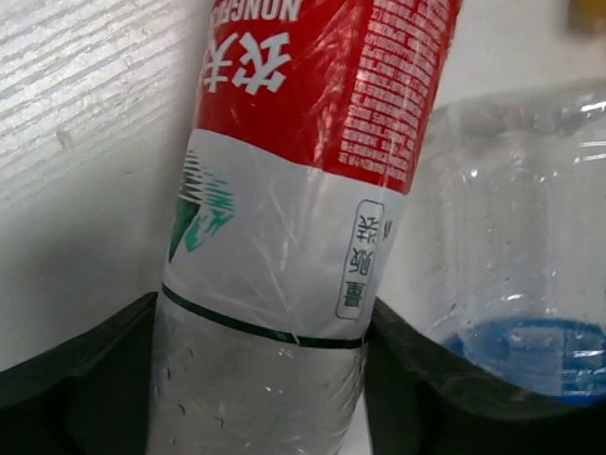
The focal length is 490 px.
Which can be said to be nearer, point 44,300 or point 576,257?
point 44,300

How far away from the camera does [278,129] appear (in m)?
0.10

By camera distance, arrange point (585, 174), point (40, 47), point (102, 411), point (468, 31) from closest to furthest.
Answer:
point (102, 411) < point (40, 47) < point (468, 31) < point (585, 174)

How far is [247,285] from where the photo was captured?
0.355 ft

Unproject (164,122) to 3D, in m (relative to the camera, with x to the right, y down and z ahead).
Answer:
(-0.042, -0.032, 0.148)

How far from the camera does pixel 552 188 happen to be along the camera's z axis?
21.5 cm

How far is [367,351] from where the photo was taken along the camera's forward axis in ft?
0.42

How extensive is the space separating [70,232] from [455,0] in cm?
11.9

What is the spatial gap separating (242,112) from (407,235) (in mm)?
101

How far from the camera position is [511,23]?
19.4cm

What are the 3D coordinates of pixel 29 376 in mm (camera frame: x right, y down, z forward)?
(-47, 26, 81)

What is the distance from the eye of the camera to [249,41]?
0.11 m

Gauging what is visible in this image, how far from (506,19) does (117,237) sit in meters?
0.16

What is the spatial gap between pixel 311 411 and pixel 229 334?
28 millimetres

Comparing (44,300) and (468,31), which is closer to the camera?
(44,300)

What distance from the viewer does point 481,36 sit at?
0.622 feet

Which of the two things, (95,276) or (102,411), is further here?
(95,276)

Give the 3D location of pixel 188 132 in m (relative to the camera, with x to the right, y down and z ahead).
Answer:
(-0.035, -0.029, 0.151)

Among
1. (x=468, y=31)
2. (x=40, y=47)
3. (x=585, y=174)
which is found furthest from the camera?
(x=585, y=174)

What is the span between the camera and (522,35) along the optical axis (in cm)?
19.7

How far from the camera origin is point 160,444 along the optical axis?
0.12m

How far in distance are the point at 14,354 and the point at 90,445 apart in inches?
2.67

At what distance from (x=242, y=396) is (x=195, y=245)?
0.04 meters
